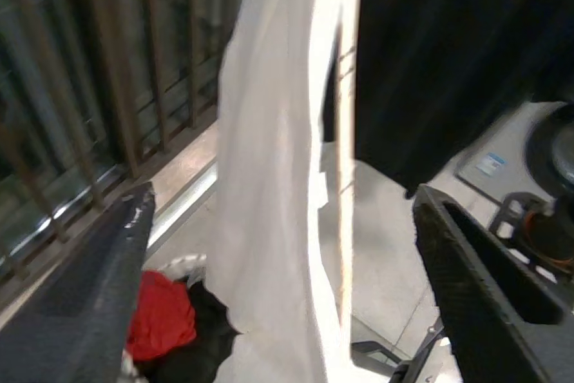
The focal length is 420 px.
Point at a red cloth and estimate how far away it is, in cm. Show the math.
Location: (162, 325)
Edge pixels: (156, 357), (174, 282)
Size in the image = sqrt((174 - 156)**2 + (357 - 282)**2) = 77 px
Physical size ~ 17.4 cm
Distance from the camera = focal length * physical size / size in the image = 420 * 17.4 / 77 = 94.9 cm
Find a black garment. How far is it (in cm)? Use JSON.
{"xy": [180, 374], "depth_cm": 94.5}
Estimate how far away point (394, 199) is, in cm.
155.2
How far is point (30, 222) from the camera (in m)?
1.01
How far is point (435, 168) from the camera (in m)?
0.96
